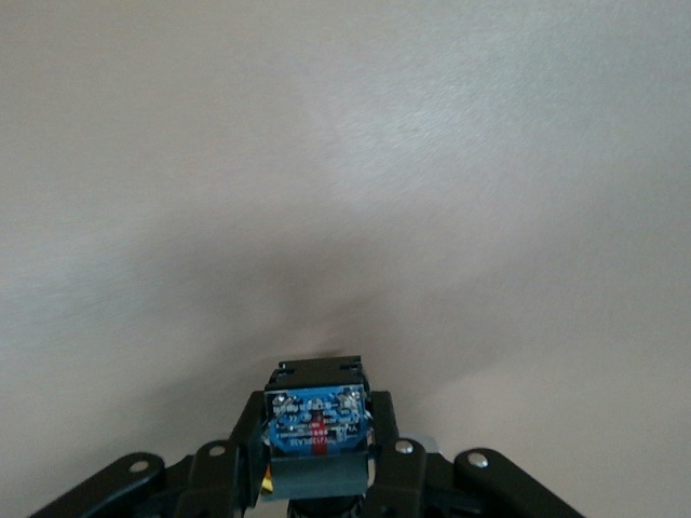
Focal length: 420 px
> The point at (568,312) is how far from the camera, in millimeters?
About 182 millimeters.
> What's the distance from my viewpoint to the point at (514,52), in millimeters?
About 164 millimeters.
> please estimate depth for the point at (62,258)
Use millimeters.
About 174 millimeters.
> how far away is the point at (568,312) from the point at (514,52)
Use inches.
About 4.4 inches.
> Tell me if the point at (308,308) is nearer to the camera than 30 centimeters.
Yes.
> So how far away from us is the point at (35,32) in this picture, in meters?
About 0.160 meters.
